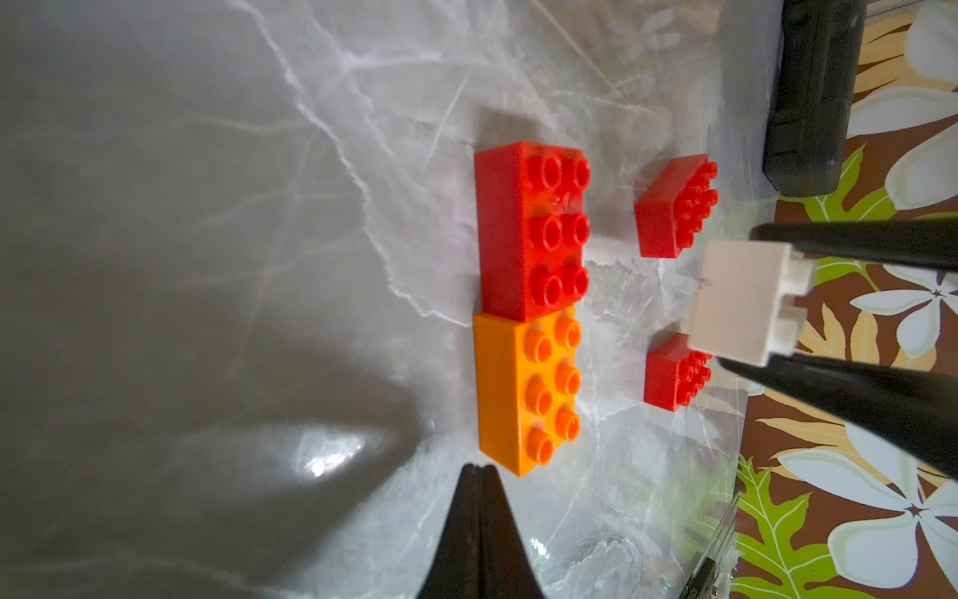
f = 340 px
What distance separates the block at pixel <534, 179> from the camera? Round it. Around 0.09 meters.
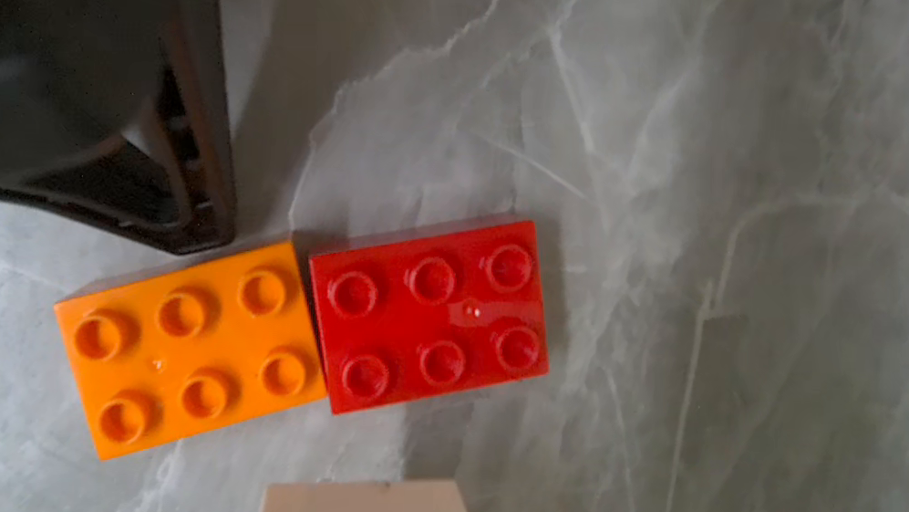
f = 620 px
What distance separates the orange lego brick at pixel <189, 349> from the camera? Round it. Around 0.12 meters.
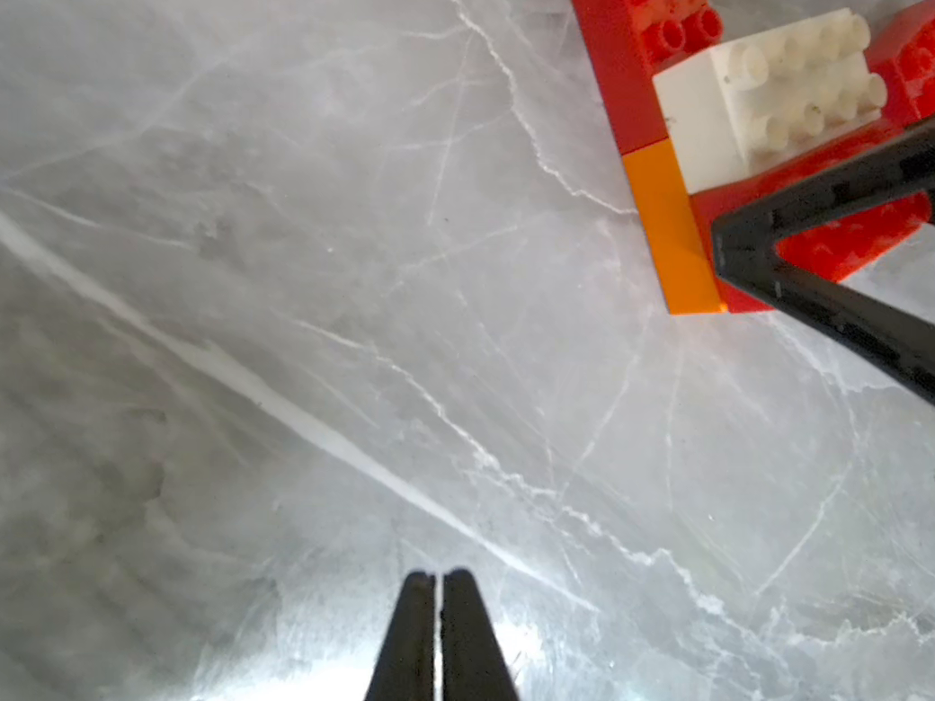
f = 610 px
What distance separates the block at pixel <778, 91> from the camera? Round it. Around 0.16 meters.
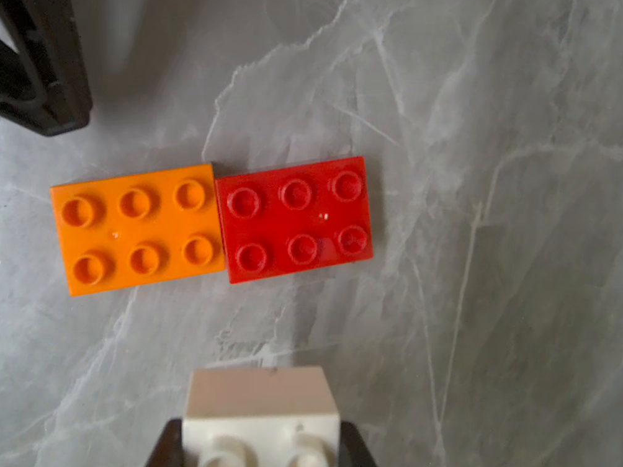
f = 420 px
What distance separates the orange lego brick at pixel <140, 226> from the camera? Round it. Around 0.13 meters.
